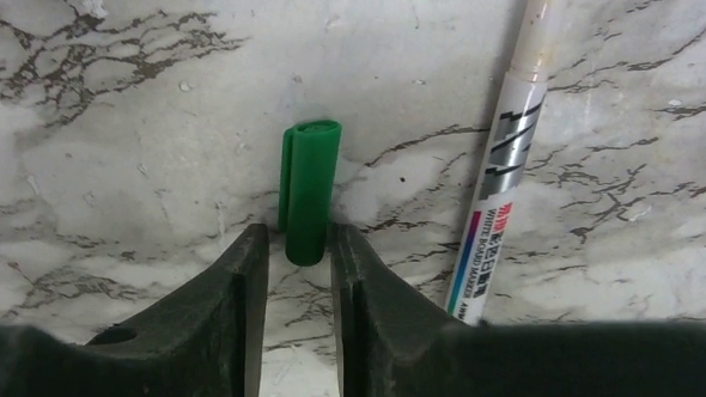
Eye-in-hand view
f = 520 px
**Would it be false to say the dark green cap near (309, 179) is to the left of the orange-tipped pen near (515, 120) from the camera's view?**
no

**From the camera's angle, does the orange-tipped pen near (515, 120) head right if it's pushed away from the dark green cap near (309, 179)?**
yes

